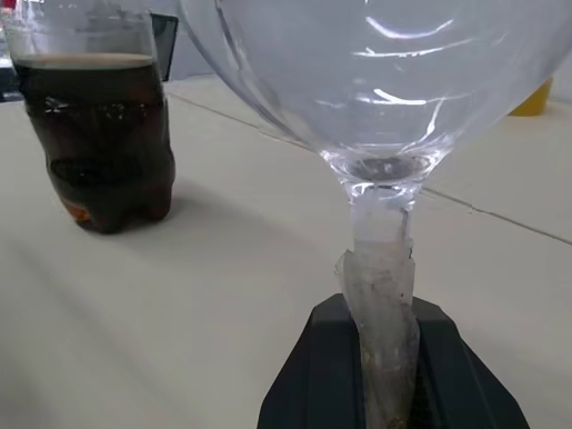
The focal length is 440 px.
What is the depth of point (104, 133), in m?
0.215
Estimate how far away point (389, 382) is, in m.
0.071
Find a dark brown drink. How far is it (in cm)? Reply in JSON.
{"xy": [98, 131], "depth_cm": 21.3}
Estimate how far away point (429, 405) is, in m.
0.062
